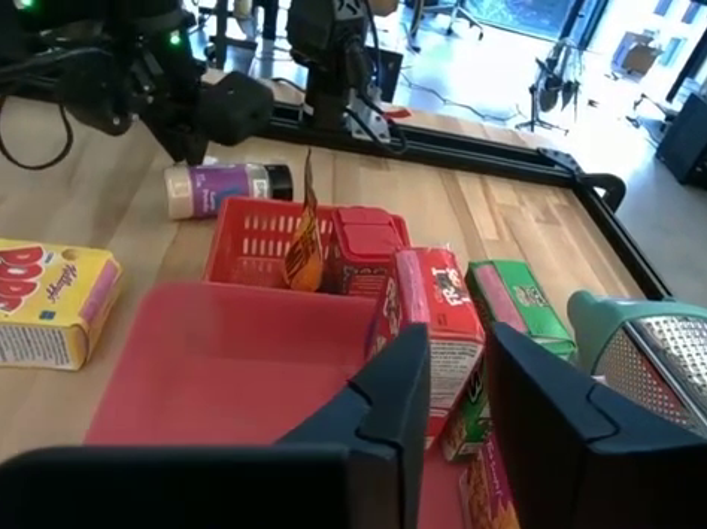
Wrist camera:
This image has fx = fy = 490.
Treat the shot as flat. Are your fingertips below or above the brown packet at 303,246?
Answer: below
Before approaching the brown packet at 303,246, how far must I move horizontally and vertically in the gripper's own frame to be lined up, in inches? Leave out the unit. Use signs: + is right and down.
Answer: -3.9, 2.3
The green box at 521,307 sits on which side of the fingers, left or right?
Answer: right
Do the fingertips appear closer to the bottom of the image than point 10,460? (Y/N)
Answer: N
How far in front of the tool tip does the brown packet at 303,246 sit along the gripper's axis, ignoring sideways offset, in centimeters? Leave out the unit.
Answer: 24.5
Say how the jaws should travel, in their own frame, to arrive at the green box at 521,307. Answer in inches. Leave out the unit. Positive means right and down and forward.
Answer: 1.7, 2.4, 5.8
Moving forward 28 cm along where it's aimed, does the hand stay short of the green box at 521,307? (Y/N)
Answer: N
